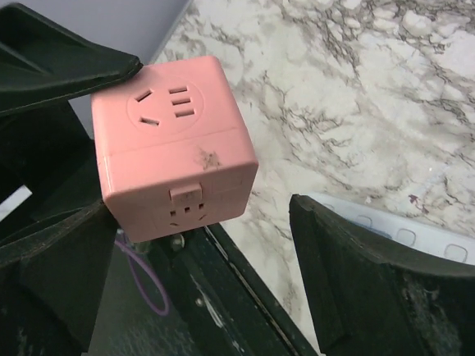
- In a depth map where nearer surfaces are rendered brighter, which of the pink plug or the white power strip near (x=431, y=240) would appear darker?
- The white power strip.
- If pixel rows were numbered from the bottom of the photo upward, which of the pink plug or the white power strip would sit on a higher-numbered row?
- The pink plug.
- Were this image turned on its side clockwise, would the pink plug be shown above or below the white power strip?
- Above.
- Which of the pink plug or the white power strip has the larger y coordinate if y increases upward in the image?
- The pink plug.
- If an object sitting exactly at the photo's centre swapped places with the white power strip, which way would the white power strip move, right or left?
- Left.
